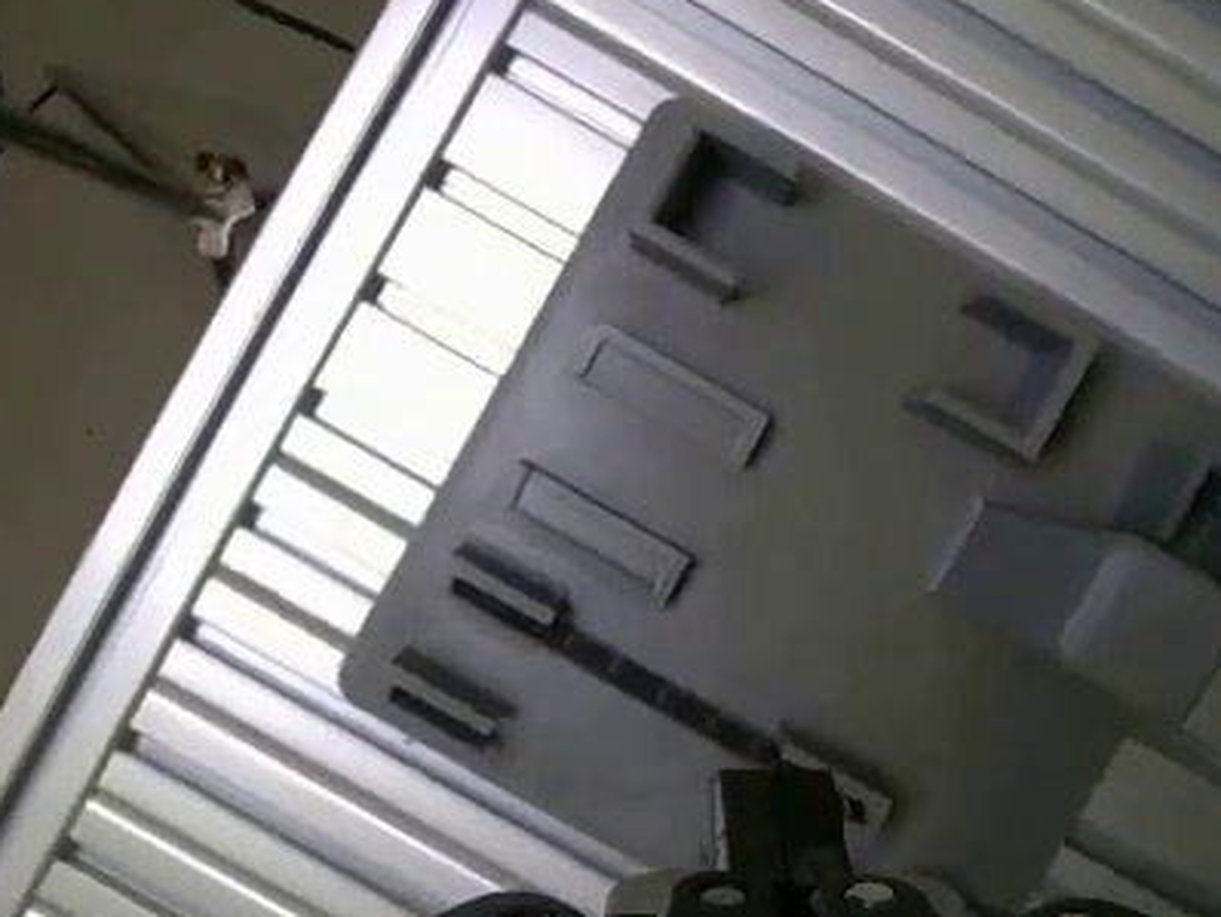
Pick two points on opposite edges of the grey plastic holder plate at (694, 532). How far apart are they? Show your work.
Actual span ≈ 21.5 cm
Edges: (502, 384), (1121, 736)
Span in pixels = √((1121 - 502)² + (736 - 384)²) = 712 px
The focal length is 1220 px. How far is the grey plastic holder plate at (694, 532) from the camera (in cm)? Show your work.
Distance from the camera = focal length · actual span / span in pixels = 1220 · 21.5 / 712 = 36.8 cm
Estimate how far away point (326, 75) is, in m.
1.134
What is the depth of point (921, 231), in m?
0.359
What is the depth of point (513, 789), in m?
0.365
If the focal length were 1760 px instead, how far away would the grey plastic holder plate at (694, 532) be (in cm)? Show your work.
Distance from the camera = focal length · actual span / span in pixels = 1760 · 21.5 / 712 = 53.1 cm
